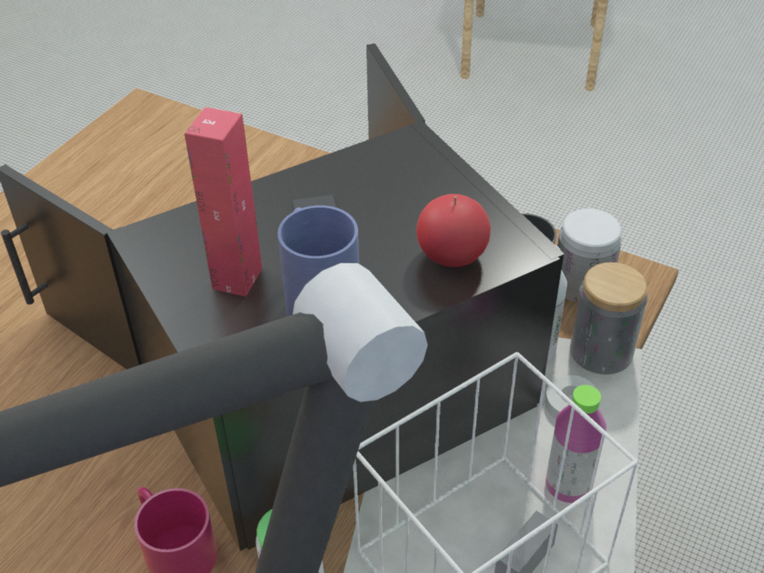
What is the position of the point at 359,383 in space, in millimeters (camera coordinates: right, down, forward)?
(-16, 69, 709)

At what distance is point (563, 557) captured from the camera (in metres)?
1.15

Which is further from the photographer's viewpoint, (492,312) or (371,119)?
(371,119)

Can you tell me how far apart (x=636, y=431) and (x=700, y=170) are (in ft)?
5.44

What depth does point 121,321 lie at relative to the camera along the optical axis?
1.28 m

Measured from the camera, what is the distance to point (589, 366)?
4.399 ft

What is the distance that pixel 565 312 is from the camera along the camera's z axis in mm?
1434

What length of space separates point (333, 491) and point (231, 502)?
0.33m

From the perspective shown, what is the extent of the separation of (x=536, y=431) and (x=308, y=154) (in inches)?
29.22

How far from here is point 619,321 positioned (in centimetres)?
126.9

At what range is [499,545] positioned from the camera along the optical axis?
1.17m

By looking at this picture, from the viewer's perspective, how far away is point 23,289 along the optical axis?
52.64 inches

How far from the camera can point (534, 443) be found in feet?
3.83

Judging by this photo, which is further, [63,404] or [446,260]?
[446,260]

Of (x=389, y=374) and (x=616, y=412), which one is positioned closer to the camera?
(x=389, y=374)

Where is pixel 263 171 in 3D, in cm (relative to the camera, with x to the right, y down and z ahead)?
(-19.7, -19.2, 167.4)

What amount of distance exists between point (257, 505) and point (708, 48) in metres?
2.60
